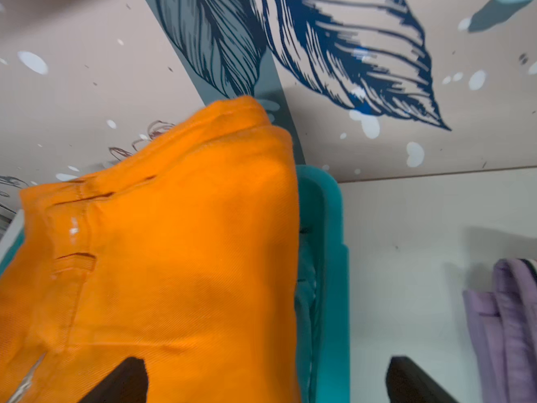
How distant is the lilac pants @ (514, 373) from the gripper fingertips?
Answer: approx. 18.5 cm
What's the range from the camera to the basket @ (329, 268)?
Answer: approx. 17.7 cm
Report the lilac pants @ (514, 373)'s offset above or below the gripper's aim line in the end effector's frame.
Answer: down by 7.5 cm
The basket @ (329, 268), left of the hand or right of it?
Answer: right
